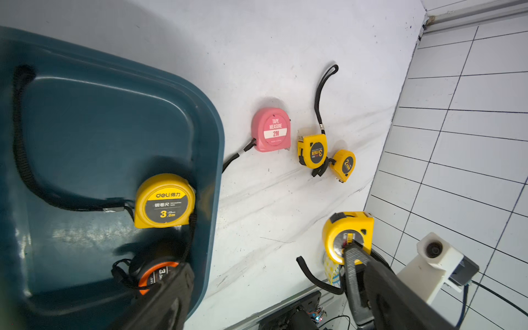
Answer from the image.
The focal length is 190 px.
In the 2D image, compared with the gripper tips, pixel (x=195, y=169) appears higher.
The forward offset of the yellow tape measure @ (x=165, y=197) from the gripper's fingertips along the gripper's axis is 9.4 cm.
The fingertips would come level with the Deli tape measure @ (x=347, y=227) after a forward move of 9.5 cm.
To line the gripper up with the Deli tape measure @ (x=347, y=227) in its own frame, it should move 8.7 cm right and 6.6 cm down.
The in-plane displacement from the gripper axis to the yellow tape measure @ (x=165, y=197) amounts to 10.8 cm left and 2.6 cm down.
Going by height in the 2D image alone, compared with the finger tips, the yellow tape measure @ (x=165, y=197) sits higher.
